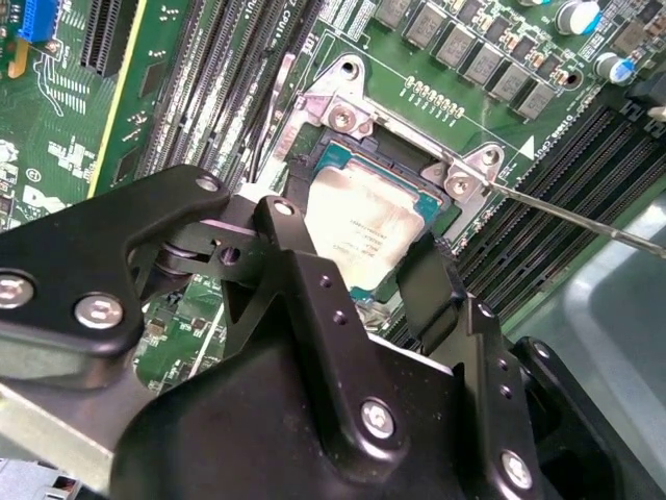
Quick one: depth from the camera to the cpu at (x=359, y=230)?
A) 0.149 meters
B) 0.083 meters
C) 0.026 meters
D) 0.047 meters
A
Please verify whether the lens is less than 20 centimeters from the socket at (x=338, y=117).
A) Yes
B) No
A
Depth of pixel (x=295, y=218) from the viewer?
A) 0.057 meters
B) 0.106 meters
B
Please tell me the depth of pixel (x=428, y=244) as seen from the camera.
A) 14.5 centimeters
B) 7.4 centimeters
A
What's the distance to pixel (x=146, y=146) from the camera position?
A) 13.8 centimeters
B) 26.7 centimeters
A
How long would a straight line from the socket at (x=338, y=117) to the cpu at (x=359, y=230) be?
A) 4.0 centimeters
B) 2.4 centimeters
A
